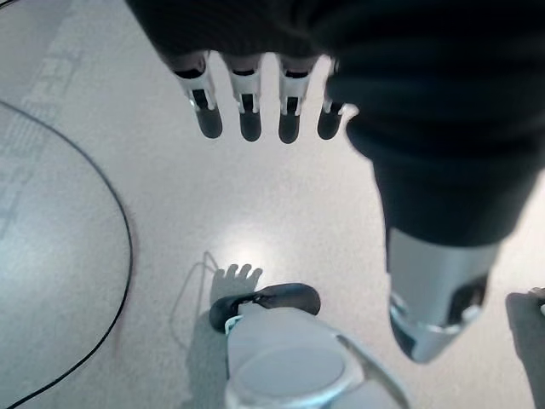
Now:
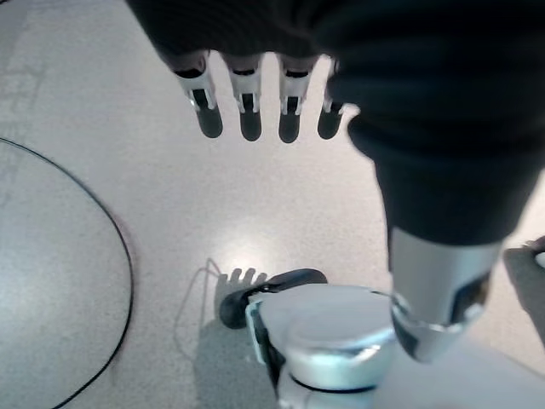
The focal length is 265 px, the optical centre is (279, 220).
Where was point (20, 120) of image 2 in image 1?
[51, 103]
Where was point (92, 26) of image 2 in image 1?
[131, 20]
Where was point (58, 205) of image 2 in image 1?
[75, 188]
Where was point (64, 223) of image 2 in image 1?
[77, 206]
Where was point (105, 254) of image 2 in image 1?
[111, 241]
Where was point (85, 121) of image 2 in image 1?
[111, 111]
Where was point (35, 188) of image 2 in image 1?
[56, 169]
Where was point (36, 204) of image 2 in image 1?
[54, 185]
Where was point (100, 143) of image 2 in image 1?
[122, 134]
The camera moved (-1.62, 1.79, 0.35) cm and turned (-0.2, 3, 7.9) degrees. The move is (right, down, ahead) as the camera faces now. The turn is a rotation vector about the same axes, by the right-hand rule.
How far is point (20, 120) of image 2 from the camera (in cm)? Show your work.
In image 1: (51, 103)
Lens distortion: small
Without the rotation = (51, 103) rotated by (0.2, -3, -7.9) degrees = (10, 131)
Shift in y = 131 - 120 = 11 px
Pixels from centre = 131 - 220 = -89 px
Depth = (focal length · move down - pixels from centre · move ahead) / shift = (265 · 1.79 - (-89) · 0.35) / 11 = (474.35 - (-31.15)) / 11 = 505.5 / 11 = 46.0 cm
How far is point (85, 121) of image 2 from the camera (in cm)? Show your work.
In image 1: (111, 111)
Lens distortion: small
Without the rotation = (111, 111) rotated by (0.2, -3, -7.9) degrees = (76, 132)
Shift in y = 132 - 121 = 11 px
Pixels from centre = 132 - 220 = -88 px
Depth = (focal length · move down - pixels from centre · move ahead) / shift = (265 · 1.79 - (-88) · 0.35) / 11 = (474.35 - (-30.8)) / 11 = 505.15 / 11 = 45.9 cm
